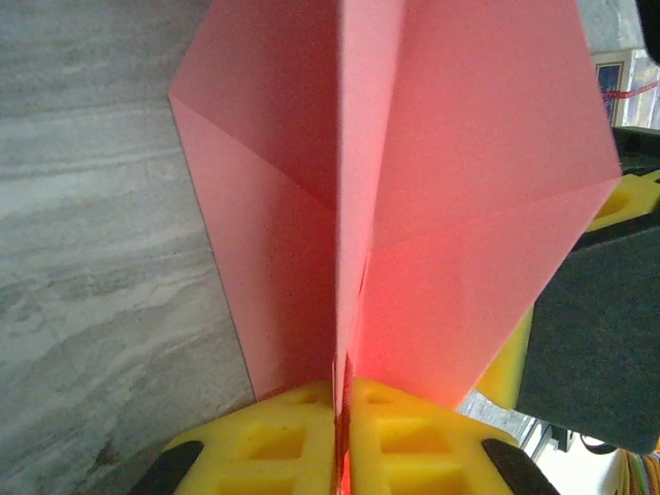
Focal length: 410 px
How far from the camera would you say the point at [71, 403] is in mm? 62
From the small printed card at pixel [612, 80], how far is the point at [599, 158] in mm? 153
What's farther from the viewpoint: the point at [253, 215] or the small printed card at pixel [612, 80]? small printed card at pixel [612, 80]
